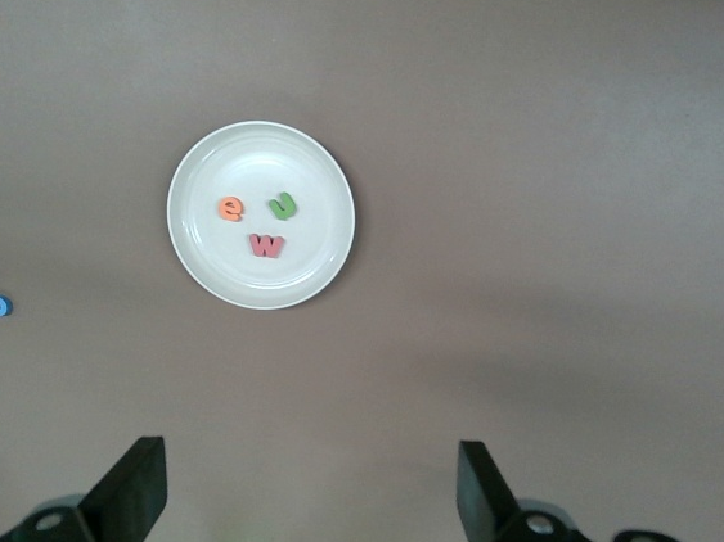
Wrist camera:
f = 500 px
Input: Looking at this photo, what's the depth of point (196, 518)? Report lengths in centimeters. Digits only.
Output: 63.7
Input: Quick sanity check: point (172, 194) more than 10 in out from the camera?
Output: yes
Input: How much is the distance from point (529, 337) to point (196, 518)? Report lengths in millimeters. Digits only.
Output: 479
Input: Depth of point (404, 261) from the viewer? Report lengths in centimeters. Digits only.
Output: 55.1
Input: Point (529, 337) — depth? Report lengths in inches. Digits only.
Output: 22.4
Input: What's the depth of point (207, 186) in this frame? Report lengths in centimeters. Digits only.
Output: 52.9
